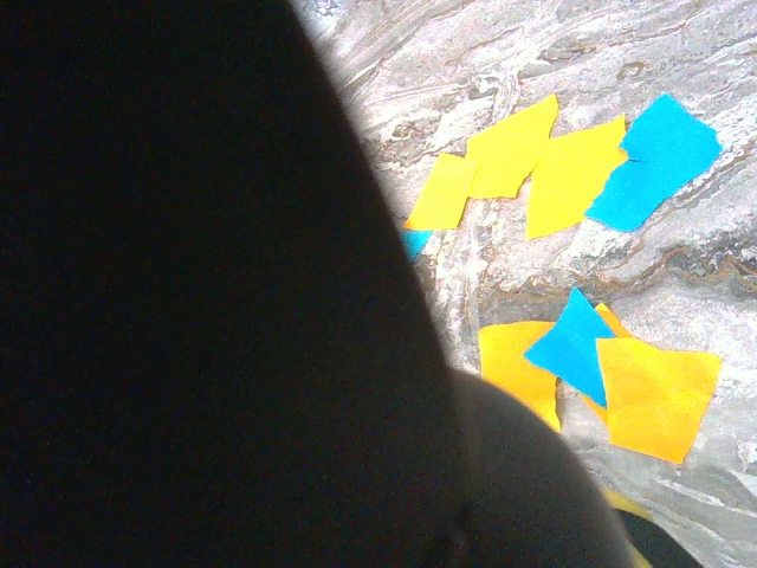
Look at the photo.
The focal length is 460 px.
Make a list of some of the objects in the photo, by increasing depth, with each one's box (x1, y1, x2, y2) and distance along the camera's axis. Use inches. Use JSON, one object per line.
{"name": "yellow paper piece", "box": [597, 337, 722, 464], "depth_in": 8.5}
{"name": "yellow paper piece", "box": [582, 303, 632, 426], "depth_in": 9.5}
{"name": "orange paper piece", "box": [595, 303, 632, 337], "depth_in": 9.6}
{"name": "blue paper piece", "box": [585, 95, 722, 231], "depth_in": 9.7}
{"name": "blue paper piece", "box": [525, 289, 615, 407], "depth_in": 9.8}
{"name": "yellow paper piece", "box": [479, 322, 561, 432], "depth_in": 10.8}
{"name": "yellow paper piece", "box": [526, 115, 627, 239], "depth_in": 11.0}
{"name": "yellow paper piece", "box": [466, 95, 558, 198], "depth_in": 12.4}
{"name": "yellow paper piece", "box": [406, 154, 477, 231], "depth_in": 13.4}
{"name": "blue paper piece", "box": [402, 231, 433, 262], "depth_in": 13.6}

